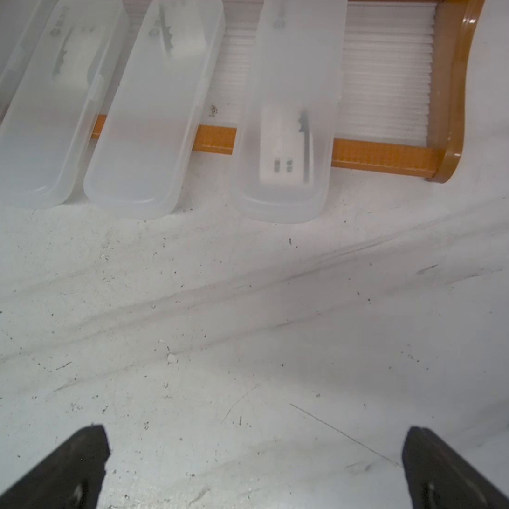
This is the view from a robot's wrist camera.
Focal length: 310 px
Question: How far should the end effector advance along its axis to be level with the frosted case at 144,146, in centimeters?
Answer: 20.5 cm.

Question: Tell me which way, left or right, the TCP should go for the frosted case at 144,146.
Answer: Left.

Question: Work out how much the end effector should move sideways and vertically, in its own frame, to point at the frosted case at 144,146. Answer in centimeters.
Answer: Left 9.5 cm / up 5.5 cm.

